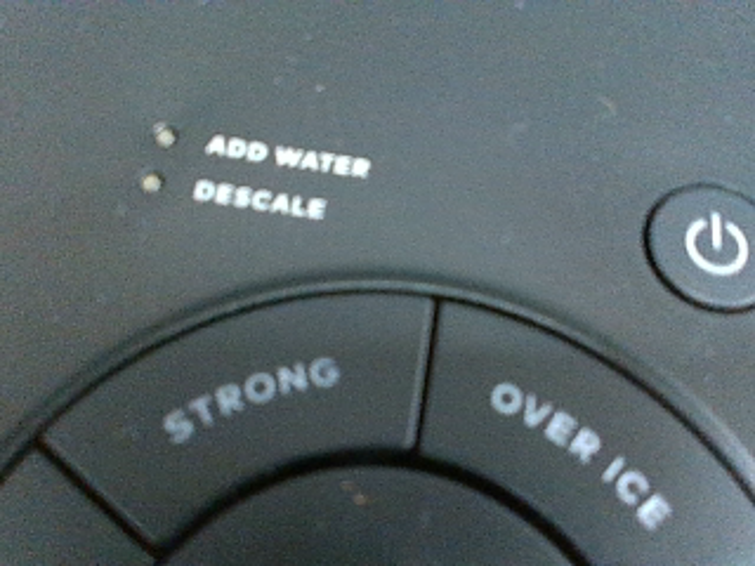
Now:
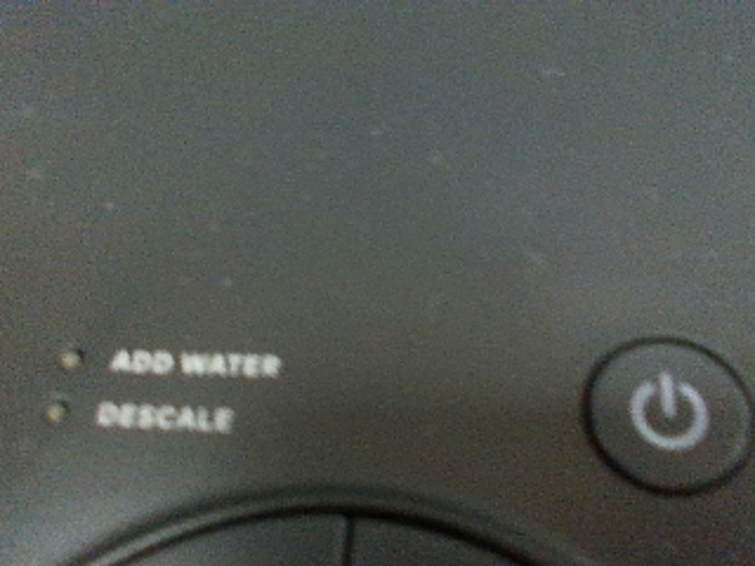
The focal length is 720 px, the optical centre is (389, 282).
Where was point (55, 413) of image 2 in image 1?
[151, 184]
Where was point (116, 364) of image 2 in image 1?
[211, 147]
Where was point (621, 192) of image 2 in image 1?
[687, 59]
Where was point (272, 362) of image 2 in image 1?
[362, 164]
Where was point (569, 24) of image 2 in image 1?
out of view
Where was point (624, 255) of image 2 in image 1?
[686, 113]
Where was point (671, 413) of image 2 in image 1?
[717, 246]
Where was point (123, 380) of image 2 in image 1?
[219, 163]
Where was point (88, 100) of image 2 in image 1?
out of view
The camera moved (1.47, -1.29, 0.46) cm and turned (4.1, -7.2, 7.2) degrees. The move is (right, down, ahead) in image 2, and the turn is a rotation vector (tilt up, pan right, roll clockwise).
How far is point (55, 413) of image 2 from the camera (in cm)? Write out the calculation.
Same point in image 1: (151, 184)
Lens distortion: small
Without the rotation = (151, 184) rotated by (-4.1, 7.2, -7.2) degrees = (242, 262)
Shift in x = 242 - 55 = 187 px
Pixels from centre = 242 - 389 = -147 px
Depth = (focal length · move right - pixels from centre · move ahead) / shift = (720 · 1.47 - (-147) · 0.46) / 187 = (1058.4 - (-67.62)) / 187 = 1126.02 / 187 = 6.0 cm
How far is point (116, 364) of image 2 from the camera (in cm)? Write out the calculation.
Same point in image 1: (211, 147)
Lens distortion: small
Without the rotation = (211, 147) rotated by (-4.1, 7.2, -7.2) degrees = (294, 219)
Shift in x = 294 - 116 = 178 px
Pixels from centre = 294 - 389 = -95 px
Depth = (focal length · move right - pixels from centre · move ahead) / shift = (720 · 1.47 - (-95) · 0.46) / 178 = (1058.4 - (-43.7)) / 178 = 1102.1 / 178 = 6.2 cm
